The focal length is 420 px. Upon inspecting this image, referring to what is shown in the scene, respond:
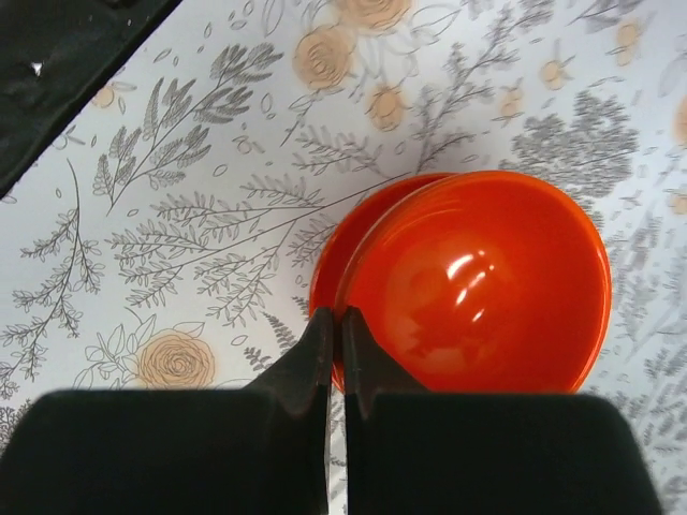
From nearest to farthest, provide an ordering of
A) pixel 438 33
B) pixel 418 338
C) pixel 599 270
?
pixel 599 270 → pixel 418 338 → pixel 438 33

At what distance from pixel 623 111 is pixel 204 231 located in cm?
23.9

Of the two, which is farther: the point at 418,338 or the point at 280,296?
the point at 280,296

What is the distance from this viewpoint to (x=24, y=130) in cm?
19.1

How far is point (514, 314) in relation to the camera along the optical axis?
185 millimetres

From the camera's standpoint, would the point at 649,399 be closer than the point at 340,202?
No

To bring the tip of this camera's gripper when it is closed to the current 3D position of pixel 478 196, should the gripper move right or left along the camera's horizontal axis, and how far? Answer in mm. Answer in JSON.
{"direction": "right", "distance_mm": 53}

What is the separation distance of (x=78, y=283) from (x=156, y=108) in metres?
0.094

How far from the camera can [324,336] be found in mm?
112

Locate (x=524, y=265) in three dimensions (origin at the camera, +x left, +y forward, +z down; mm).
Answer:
(-77, 180, 1)

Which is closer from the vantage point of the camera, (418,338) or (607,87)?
(418,338)

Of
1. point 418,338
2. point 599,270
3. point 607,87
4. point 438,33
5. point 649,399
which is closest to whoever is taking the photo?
point 599,270

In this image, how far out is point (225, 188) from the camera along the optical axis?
0.209 m

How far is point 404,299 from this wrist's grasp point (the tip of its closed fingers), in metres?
0.045

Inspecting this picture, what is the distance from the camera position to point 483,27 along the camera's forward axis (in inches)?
8.36

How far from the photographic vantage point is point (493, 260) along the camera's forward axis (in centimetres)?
18.4

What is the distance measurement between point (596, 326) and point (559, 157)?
0.369ft

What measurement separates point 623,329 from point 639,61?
15.9cm

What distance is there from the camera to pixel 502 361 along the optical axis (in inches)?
7.26

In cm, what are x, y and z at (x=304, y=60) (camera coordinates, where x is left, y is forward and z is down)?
(1.9, 20.2, -9.7)

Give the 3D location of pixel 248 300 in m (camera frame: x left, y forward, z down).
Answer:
(0.051, 0.224, 0.021)

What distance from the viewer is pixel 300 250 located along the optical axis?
22.2 centimetres

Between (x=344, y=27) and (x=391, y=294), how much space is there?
130 mm

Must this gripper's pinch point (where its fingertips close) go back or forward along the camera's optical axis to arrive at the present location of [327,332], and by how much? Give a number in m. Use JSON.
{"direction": "back", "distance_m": 0.033}

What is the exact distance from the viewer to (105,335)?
216 millimetres

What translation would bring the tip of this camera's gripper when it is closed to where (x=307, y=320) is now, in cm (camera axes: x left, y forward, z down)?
(1.9, 8.2, 1.3)

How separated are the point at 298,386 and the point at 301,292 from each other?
0.489ft
